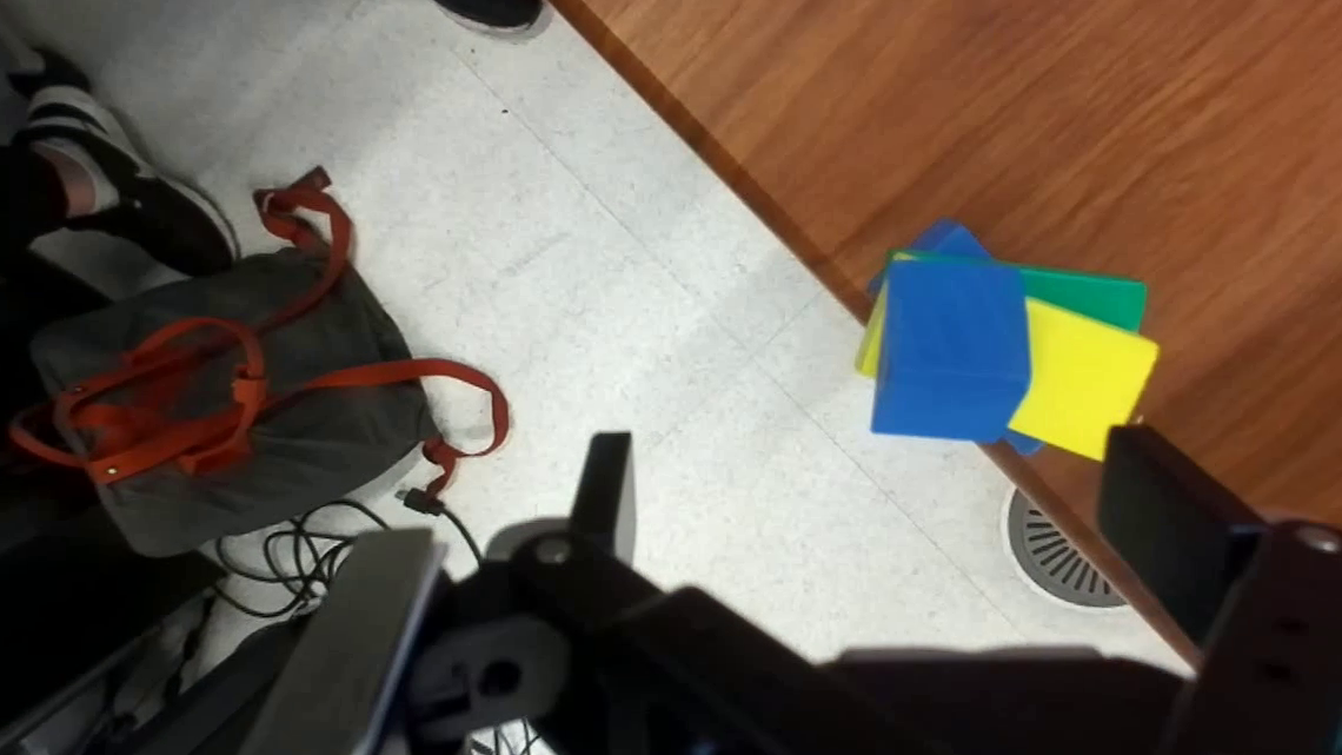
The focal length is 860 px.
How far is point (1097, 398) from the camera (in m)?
0.18
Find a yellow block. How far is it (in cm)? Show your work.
Position in the image: (1094, 358)
Edges: (1051, 443), (1094, 321)
Apparent size = √((1094 - 1051)² + (443 - 321)²) = 129 px
True size ≈ 2.8 cm
Distance from the camera = focal length · true size / apparent size = 860 · 2.8 / 129 = 18.7 cm
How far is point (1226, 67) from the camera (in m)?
0.24
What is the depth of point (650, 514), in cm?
112.3
